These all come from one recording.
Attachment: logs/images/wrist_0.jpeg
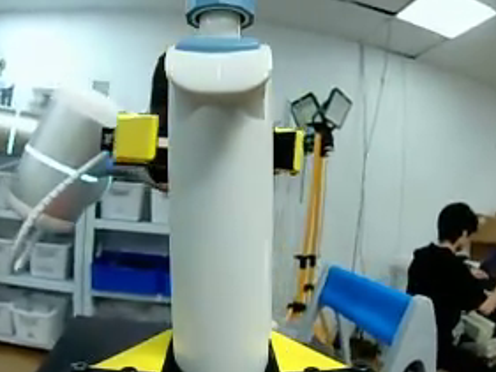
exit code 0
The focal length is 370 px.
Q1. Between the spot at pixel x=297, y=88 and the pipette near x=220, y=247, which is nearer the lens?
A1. pipette near x=220, y=247

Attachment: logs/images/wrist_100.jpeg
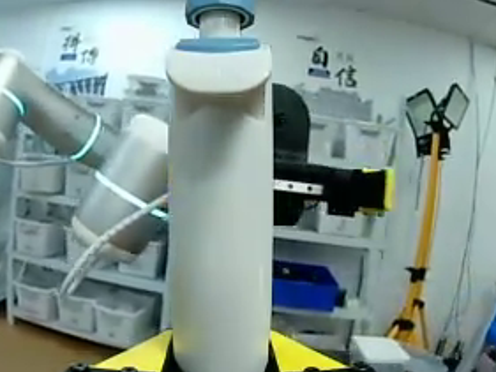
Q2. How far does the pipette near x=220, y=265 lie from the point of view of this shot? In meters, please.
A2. 0.08

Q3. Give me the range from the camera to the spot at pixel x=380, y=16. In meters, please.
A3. 2.57

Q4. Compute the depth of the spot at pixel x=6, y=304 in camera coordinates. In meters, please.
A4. 2.35

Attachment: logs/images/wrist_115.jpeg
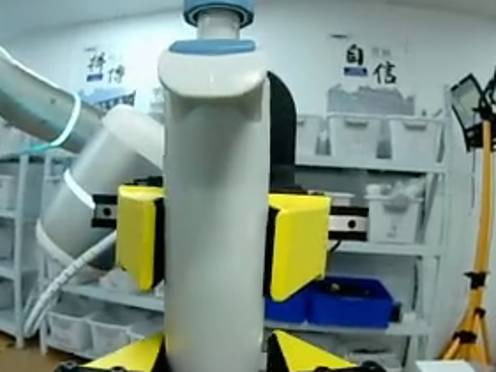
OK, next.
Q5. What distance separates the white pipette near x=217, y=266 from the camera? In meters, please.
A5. 0.08

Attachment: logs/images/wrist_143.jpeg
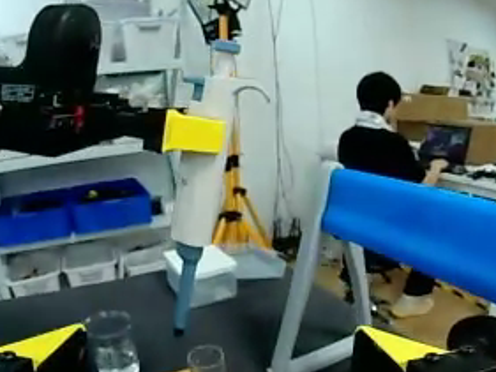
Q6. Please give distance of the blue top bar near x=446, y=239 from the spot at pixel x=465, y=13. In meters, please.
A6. 4.91

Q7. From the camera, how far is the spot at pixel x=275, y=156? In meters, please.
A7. 2.82

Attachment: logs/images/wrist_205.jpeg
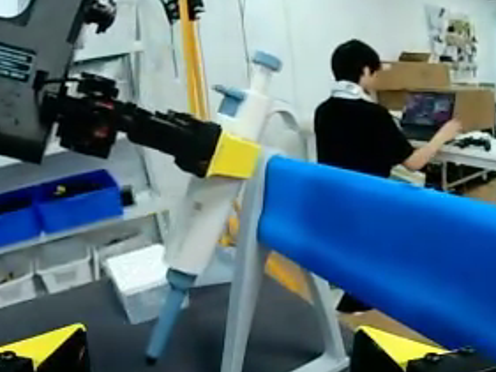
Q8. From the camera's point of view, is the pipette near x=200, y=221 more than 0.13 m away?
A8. yes

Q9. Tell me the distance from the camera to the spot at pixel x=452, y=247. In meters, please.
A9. 0.15

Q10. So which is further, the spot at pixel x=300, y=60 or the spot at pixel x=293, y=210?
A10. spot at pixel x=300, y=60

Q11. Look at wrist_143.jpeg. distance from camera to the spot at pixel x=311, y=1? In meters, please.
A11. 2.78

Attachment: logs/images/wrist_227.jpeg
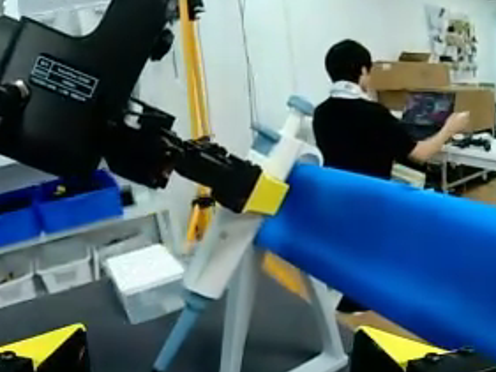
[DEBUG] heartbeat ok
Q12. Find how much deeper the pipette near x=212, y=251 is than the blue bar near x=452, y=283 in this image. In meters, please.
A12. 0.09

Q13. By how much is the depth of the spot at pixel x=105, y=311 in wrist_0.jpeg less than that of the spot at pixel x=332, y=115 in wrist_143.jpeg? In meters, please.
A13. 0.77

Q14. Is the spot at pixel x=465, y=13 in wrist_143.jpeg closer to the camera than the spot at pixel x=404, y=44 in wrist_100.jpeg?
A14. no

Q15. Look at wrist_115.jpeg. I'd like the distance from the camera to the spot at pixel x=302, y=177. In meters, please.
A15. 2.25

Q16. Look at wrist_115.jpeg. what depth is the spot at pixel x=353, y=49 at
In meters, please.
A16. 2.38

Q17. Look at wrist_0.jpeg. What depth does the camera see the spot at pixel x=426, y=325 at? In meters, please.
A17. 0.39

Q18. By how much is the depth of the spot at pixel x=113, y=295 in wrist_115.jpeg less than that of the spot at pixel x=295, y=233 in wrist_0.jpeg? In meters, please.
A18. 0.86

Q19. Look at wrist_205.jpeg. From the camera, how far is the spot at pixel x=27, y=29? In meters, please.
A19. 0.14

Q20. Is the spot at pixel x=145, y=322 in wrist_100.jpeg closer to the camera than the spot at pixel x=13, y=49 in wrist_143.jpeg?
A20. no

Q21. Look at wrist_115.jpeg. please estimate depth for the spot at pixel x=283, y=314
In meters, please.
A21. 1.76

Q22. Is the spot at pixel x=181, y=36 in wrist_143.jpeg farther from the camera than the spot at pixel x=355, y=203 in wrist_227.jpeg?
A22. yes

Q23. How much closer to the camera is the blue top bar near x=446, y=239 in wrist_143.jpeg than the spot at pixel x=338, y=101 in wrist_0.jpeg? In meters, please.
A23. 1.87

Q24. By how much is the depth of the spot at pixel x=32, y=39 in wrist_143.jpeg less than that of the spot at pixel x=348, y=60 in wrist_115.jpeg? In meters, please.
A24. 2.17

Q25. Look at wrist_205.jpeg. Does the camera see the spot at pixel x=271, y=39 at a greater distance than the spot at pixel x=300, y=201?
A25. yes

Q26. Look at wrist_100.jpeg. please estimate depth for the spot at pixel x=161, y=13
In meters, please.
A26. 2.67

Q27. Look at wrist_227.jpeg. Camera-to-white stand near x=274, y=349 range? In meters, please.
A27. 0.45

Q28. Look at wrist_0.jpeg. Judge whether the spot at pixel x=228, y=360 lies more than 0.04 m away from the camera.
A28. yes

